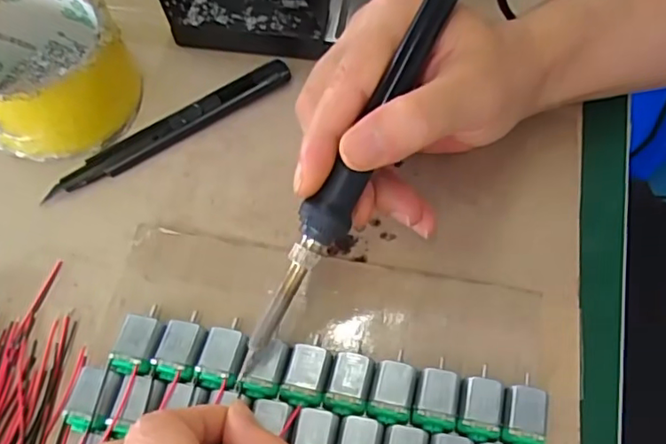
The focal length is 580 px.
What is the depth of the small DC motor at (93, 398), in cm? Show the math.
Edges: (105, 368), (78, 432)
Actual size parallel to the image plane ≈ 3.0 cm
Size in the image = √((105 - 78)² + (432 - 368)²) = 69 px
Distance = focal length × actual size / size in the image = 580 × 3.0 / 69 = 25.2 cm
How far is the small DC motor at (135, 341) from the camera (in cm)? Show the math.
Edges: (149, 315), (124, 375)
Actual size parallel to the image plane ≈ 2.9 cm
Size in the image = √((149 - 124)² + (375 - 315)²) = 65 px
Distance = focal length × actual size / size in the image = 580 × 2.9 / 65 = 25.9 cm
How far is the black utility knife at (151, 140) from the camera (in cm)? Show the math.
Edges: (43, 200), (289, 69)
Actual size parallel to the image plane ≈ 15.4 cm
Size in the image = √((289 - 43)² + (200 - 69)²) = 279 px
Distance = focal length × actual size / size in the image = 580 × 15.4 / 279 = 32.0 cm
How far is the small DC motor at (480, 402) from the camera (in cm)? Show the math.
Edges: (484, 375), (484, 436)
Actual size parallel to the image plane ≈ 2.8 cm
Size in the image = 436 - 375 = 61 px
Distance = focal length × actual size / size in the image = 580 × 2.8 / 61 = 26.6 cm
